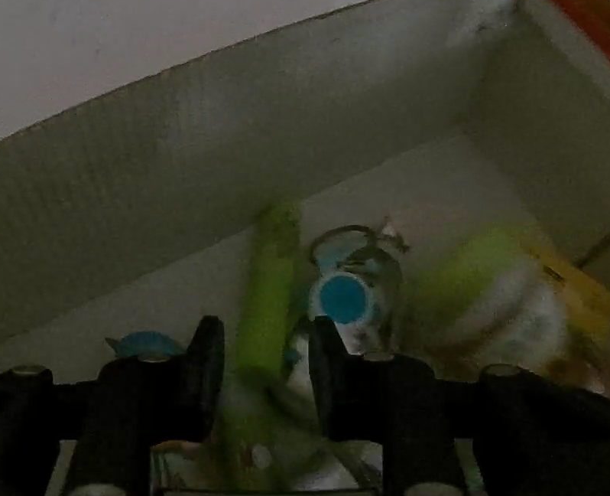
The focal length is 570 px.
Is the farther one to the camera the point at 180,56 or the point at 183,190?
the point at 180,56

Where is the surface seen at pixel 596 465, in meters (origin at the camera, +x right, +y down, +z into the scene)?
(0.040, 0.030, 0.067)

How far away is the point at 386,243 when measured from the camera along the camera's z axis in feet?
0.782

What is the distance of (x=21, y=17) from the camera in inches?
11.49

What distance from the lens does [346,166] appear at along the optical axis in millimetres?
254

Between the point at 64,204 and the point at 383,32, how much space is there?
0.122 m

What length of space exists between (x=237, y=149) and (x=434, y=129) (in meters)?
0.119

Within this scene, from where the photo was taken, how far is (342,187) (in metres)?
0.264

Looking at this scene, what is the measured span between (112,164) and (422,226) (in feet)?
0.490

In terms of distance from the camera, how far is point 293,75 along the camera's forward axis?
18.2 cm

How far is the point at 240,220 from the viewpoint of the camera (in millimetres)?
241

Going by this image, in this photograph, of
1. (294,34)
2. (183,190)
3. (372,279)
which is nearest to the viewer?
(294,34)

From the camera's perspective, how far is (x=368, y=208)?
26.3 cm

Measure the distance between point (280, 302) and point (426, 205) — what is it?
0.309ft

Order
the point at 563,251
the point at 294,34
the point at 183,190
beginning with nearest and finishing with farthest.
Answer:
1. the point at 294,34
2. the point at 183,190
3. the point at 563,251

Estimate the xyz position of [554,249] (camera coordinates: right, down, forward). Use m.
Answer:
(0.126, 0.003, 0.271)

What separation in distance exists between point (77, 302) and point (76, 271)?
0.074ft

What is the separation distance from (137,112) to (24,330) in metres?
0.111

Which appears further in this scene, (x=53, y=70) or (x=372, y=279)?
(x=53, y=70)

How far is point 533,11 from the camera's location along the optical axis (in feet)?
0.702

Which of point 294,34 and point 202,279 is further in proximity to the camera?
point 202,279

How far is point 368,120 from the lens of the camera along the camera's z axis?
23.1 cm

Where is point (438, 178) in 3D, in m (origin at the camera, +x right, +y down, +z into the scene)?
(0.066, -0.033, 0.276)
